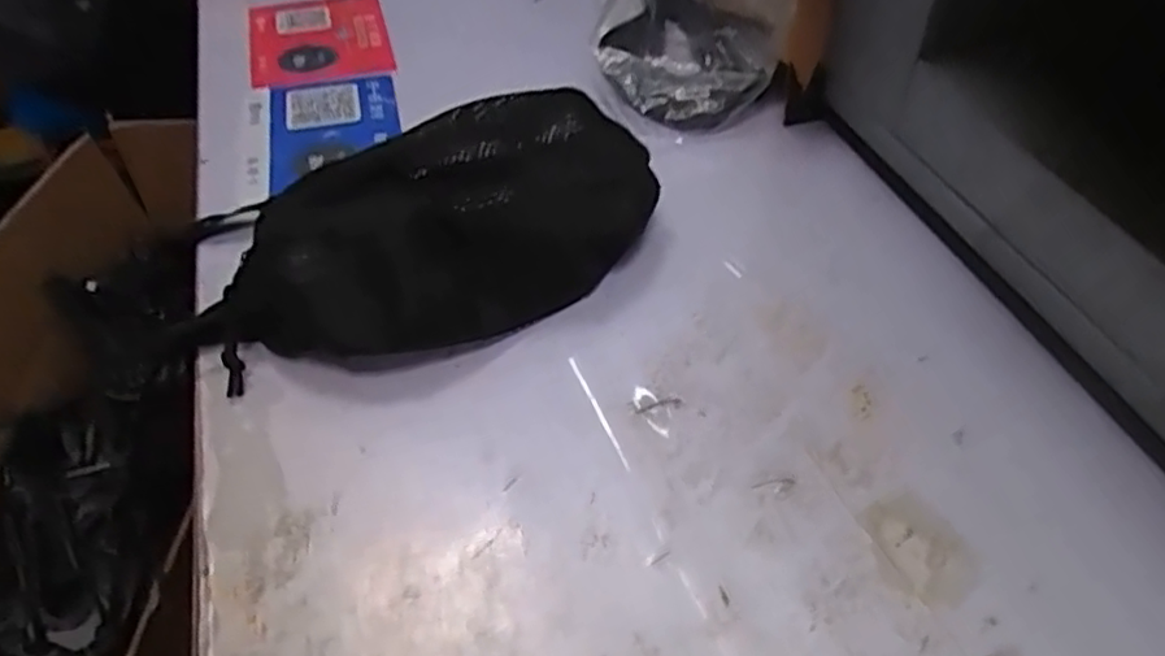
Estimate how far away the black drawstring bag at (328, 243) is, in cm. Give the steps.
Edge pixels: (96, 386), (646, 150)
Physical size ~ 34.1 cm
Apparent size = sqrt((646 - 96)**2 + (386 - 150)**2) = 598 px
Focal length ~ 770 px
Depth = focal length * physical size / apparent size = 770 * 34.1 / 598 = 43.9 cm
